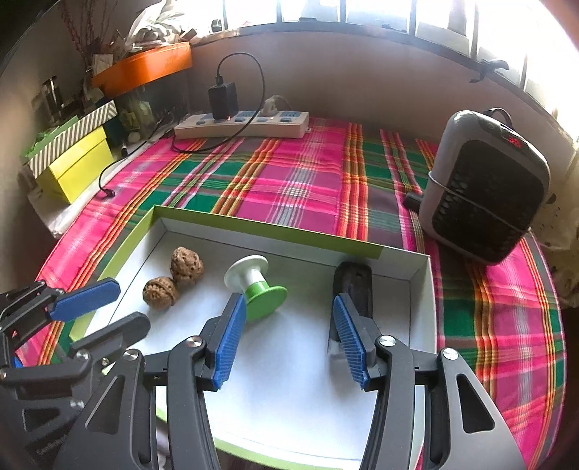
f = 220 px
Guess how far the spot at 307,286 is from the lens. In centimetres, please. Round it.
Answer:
Looks like 16 cm.
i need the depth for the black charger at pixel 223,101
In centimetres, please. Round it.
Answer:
Its depth is about 32 cm.
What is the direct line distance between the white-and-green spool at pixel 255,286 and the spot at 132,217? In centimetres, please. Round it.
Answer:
~20 cm
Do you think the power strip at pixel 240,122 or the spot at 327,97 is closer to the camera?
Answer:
The power strip at pixel 240,122.
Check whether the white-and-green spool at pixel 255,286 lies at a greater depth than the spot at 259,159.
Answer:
no
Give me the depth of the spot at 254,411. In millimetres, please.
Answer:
108 mm.
